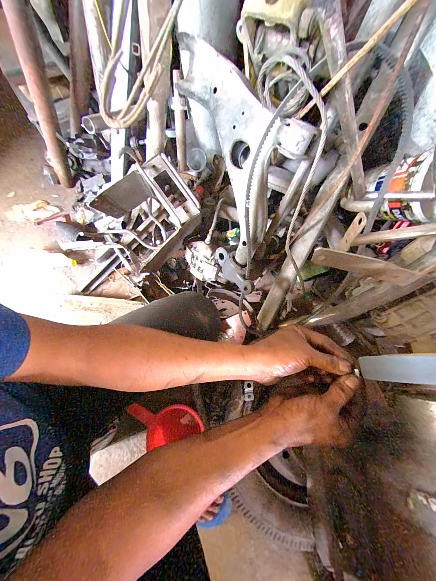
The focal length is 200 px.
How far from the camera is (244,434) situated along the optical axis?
25.9cm

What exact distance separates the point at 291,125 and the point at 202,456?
524 millimetres

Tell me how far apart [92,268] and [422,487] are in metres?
0.99

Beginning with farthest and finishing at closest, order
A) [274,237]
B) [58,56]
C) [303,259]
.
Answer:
[58,56]
[274,237]
[303,259]

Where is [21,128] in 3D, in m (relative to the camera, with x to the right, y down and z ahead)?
(-0.950, -0.783, 0.993)

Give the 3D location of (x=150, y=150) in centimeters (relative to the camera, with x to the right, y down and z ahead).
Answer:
(-27.3, -57.0, 83.3)

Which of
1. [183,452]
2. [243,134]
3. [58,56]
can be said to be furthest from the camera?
[58,56]

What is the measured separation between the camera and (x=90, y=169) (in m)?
0.97

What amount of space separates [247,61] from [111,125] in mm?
313

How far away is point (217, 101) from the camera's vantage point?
443 mm

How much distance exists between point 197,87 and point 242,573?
1.25 meters

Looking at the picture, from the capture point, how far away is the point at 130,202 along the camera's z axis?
751mm

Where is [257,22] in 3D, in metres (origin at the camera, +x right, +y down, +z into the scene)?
(0.060, -0.411, 0.315)

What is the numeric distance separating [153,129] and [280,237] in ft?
1.91

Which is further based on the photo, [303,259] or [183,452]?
[303,259]

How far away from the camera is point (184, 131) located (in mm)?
788

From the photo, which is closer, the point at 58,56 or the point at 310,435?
the point at 310,435

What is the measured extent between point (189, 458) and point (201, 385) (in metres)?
0.37

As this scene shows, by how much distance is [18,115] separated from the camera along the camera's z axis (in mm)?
960

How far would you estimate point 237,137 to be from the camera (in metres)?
0.43

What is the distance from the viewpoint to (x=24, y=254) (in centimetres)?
83.6

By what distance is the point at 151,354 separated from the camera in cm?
27.4

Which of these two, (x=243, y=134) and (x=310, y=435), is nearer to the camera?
(x=310, y=435)
